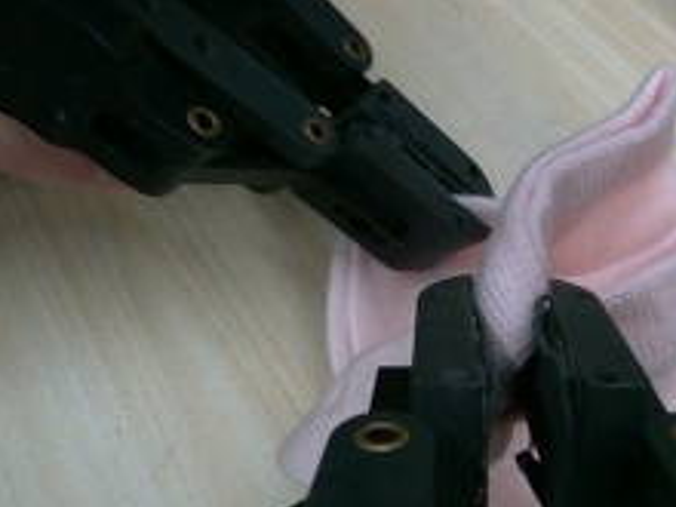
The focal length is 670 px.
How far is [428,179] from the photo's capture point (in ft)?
0.454

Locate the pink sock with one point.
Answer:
(652, 293)

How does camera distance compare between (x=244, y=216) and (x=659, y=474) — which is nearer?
(x=659, y=474)

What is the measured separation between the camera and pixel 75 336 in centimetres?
17.0

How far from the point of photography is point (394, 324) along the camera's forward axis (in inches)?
6.17

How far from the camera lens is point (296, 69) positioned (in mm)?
140

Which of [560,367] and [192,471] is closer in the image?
[560,367]

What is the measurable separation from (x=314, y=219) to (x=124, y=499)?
3.07 inches

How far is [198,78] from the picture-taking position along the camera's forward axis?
0.370 ft

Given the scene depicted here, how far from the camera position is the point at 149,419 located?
0.521 ft

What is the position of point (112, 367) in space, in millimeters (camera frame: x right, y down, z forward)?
(-52, 27, 166)

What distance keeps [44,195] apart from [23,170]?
0.058 meters

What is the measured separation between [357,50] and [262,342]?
7.0cm

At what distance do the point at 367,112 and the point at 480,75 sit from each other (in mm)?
66

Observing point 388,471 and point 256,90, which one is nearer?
point 388,471

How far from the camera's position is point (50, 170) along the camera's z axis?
0.442 ft

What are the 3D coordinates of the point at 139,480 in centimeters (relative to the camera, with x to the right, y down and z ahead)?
(-4.3, 5.0, 15.3)

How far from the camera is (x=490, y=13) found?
7.73 inches
